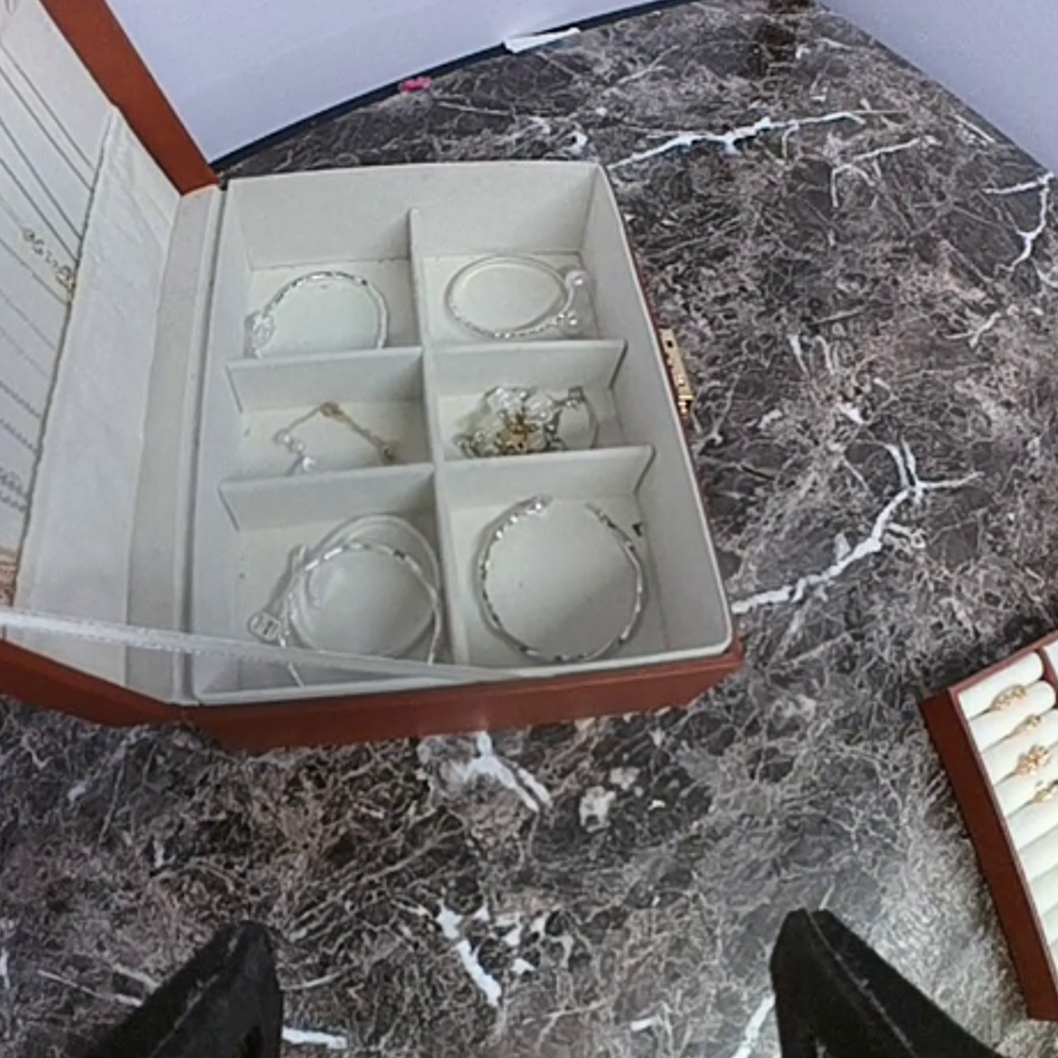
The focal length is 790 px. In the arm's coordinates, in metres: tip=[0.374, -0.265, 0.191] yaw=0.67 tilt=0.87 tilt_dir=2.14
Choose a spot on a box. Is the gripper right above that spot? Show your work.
Box: at (364, 497)
Where the gripper would land: (468, 926)
Offset right in the image ≈ -0.040 m
Offset up in the image ≈ 0.152 m
Image right, in the arm's axes = (cos(yaw), sin(yaw)) = (cos(0.67), sin(0.67)) = (0.784, 0.621)
Image up, in the arm's axes = (-sin(yaw), cos(yaw)) = (-0.621, 0.784)
Move = offset right · image right + offset up · image up = -0.040 · (0.784, 0.621) + 0.152 · (-0.621, 0.784) = (-0.126, 0.094) m
Goal = tip + move = (0.374, -0.265) + (-0.126, 0.094) = (0.248, -0.171) m
Distance to move = √((-0.126)² + 0.094²) = 0.157 m
Lined up (within 0.02 m)? 0.157 ≥ 0.02, so no
